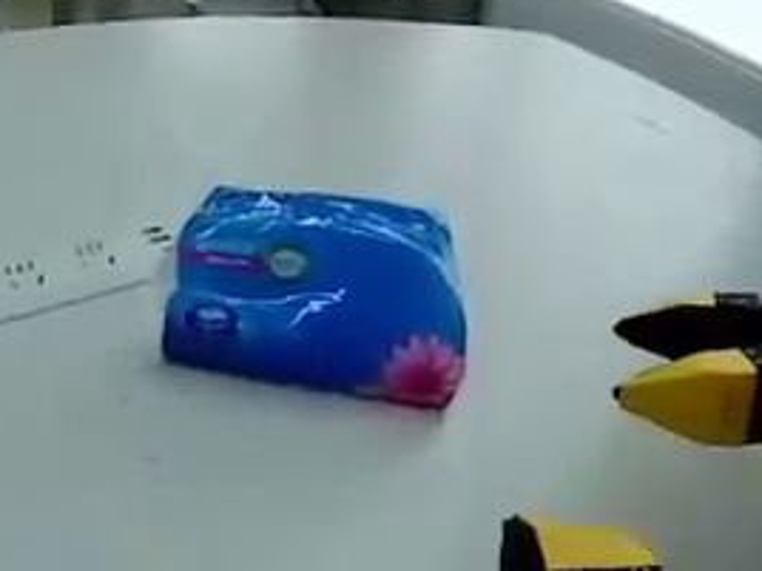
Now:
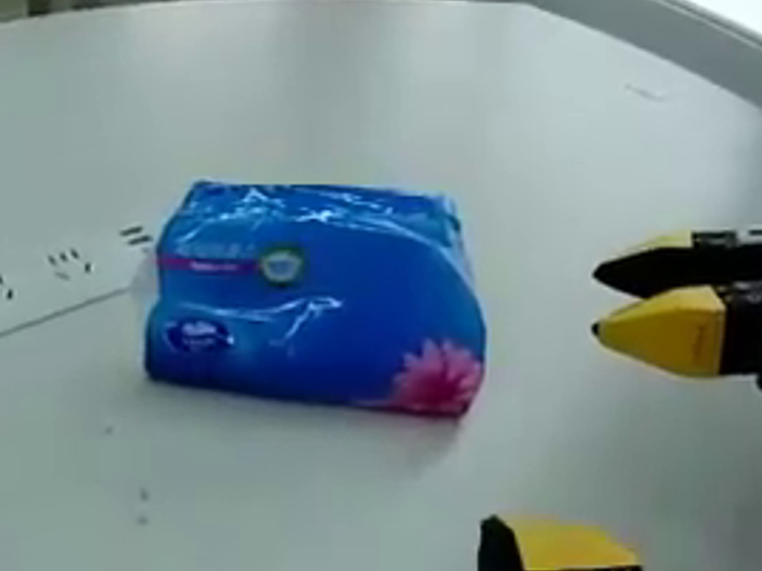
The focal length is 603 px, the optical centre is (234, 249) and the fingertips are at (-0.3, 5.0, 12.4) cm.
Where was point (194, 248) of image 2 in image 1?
[211, 244]
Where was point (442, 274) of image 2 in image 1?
[431, 278]
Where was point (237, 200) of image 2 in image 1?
[251, 203]
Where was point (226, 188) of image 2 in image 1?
[241, 193]
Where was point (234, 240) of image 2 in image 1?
[247, 238]
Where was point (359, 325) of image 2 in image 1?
[355, 319]
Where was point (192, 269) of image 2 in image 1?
[208, 262]
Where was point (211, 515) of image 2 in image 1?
[215, 477]
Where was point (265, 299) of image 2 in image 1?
[272, 291]
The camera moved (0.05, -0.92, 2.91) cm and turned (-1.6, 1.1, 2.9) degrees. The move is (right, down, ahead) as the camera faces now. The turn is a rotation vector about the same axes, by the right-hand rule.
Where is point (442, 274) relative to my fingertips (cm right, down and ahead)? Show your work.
Same point in image 1: (431, 278)
Lens distortion: small
With the camera's turn undone = (431, 278) rotated by (1.6, -1.1, -2.9) degrees = (419, 251)
Shift in x = 419 - 442 = -23 px
Pixels from centre = 419 - 234 = 185 px
Depth = (focal length · move right - pixels from centre · move ahead) / shift = (603 · 0.05 - 185 · 2.91) / (-23) = (30.15 - 538.35) / (-23) = -508.2 / (-23) = 22.1 cm
Right of the camera ≈ 8.0 cm
Down from the camera ≈ 1.0 cm
From the fingertips = (right, down, depth) - fingertips = (8.0, 1.0, 22.1) - (-0.3, 5.0, 12.4) = (8.3, -4.0, 9.7) cm
Is that point where the fingertips would close? no
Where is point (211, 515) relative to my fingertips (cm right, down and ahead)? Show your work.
Same point in image 1: (215, 477)
Lens distortion: too large to triangulate
Depth by eye ≈ 19.2 cm
Right of the camera ≈ -0.8 cm
Down from the camera ≈ 9.1 cm
From the fingertips = (right, down, depth) - fingertips = (-0.8, 9.1, 19.2) - (-0.3, 5.0, 12.4) = (-0.5, 4.1, 6.8) cm
Is that point where the fingertips would close? no
